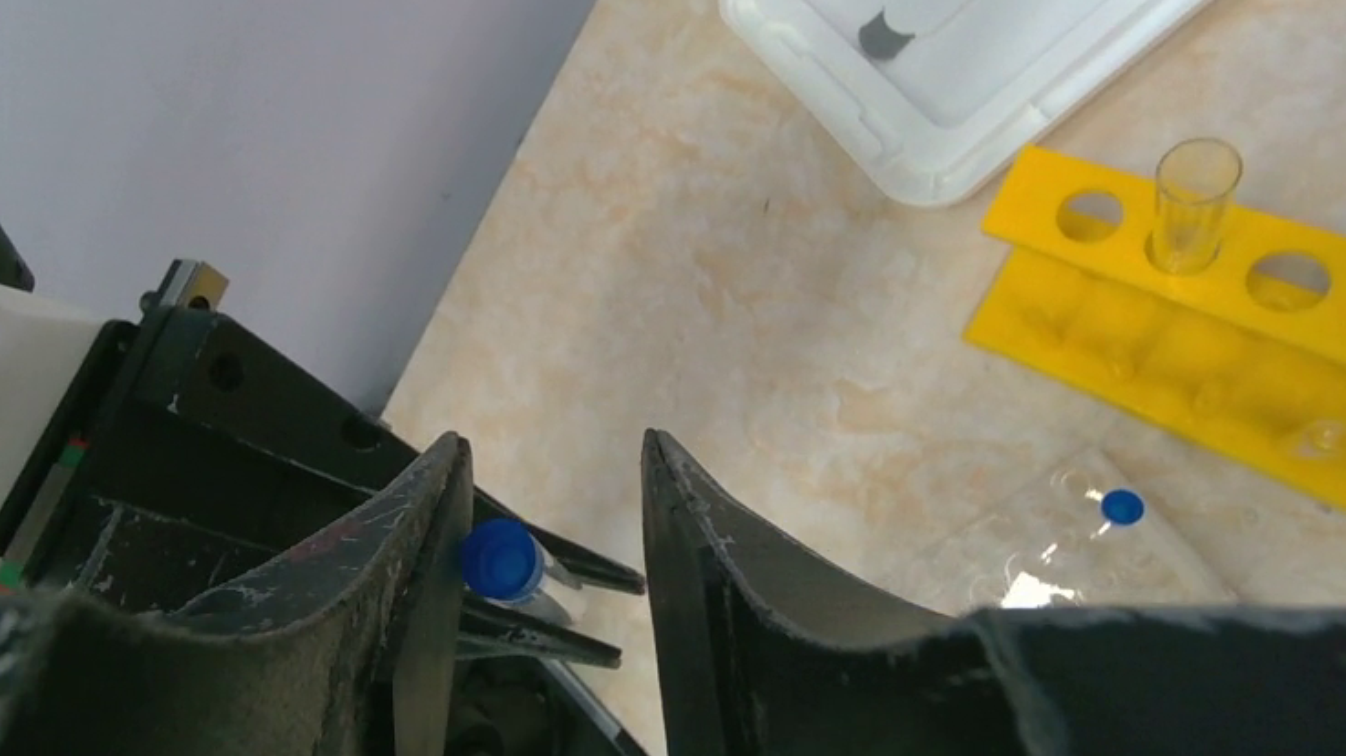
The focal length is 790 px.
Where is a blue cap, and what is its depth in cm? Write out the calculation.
Position in the image: (501, 552)
Opposite edges: (501, 519), (501, 599)
Apparent span = 599 − 519 = 80 px
Actual span ≈ 1.4 cm
Depth = focal length × actual span ÷ apparent span = 790 × 1.4 ÷ 80 = 13.8 cm
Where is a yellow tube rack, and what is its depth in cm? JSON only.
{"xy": [1209, 349], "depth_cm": 33.3}
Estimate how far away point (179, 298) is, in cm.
16.4
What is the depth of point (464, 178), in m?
0.65
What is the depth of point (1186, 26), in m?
0.37
